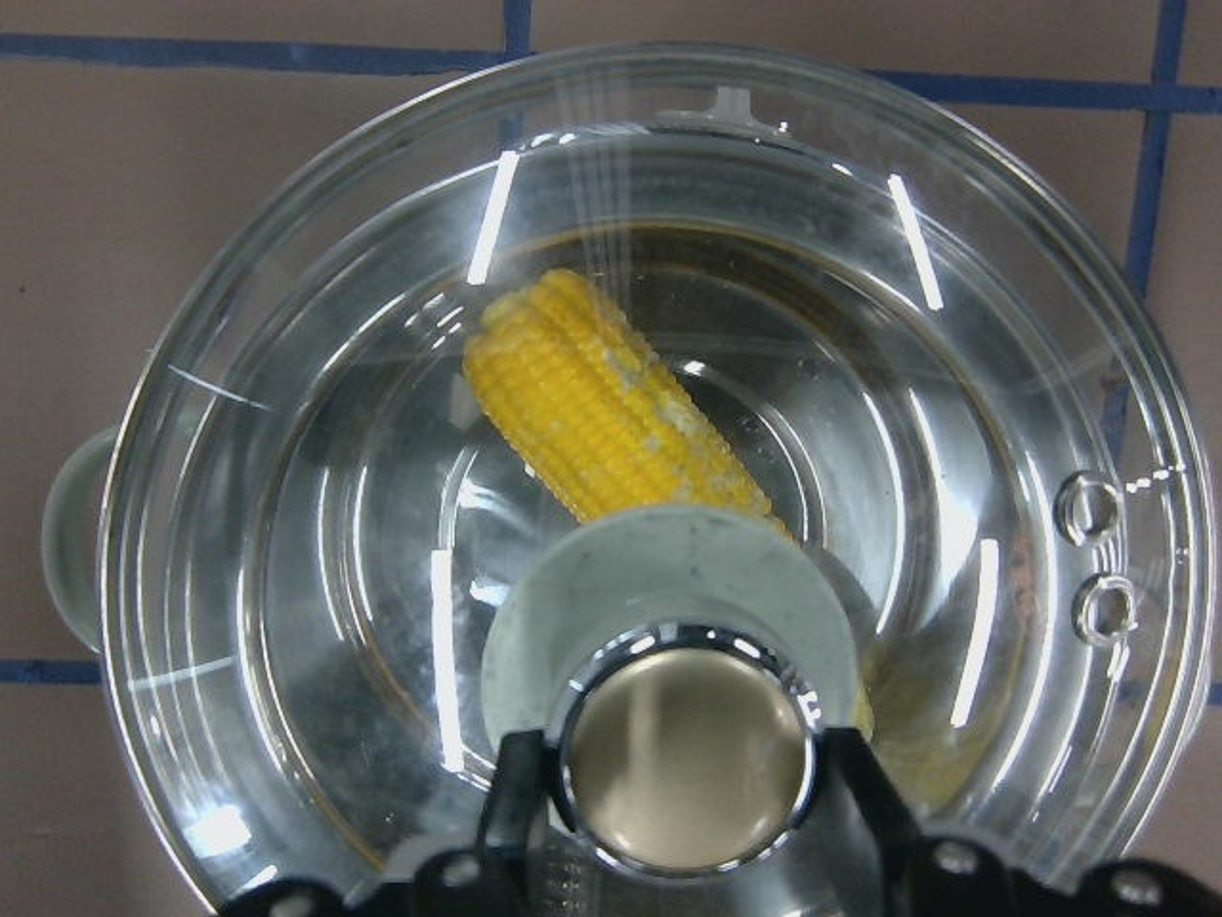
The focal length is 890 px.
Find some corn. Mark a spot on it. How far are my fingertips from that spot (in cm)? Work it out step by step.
Where the fingertips would meet: at (680, 778), depth ≈ 16.0 cm
Corn: at (579, 392), depth ≈ 24.5 cm
Ahead = object depth - fingertip depth = 24.5 - 16.0 = 8.5 cm
Right of the fingertips ≈ -2.2 cm
Down from the fingertips ≈ -7.6 cm
Distance = √(ahead² + right² + down²) = √(8.5² + (-2.2)² + (-7.6)²) = 11.6 cm
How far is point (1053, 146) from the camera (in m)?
0.33
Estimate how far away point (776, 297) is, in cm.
26.3
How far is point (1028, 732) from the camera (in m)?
0.23
